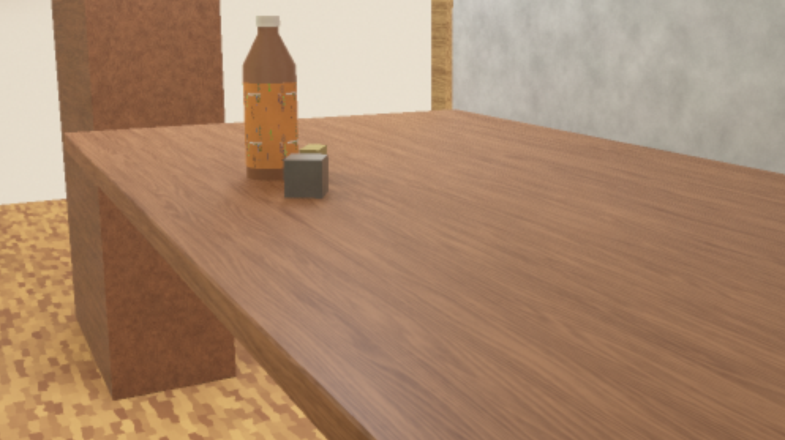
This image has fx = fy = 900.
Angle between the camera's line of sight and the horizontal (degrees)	13°
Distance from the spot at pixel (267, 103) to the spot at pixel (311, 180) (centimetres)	14.8 cm
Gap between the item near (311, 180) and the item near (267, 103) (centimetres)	6.9 cm
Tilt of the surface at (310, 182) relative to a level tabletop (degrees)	90°
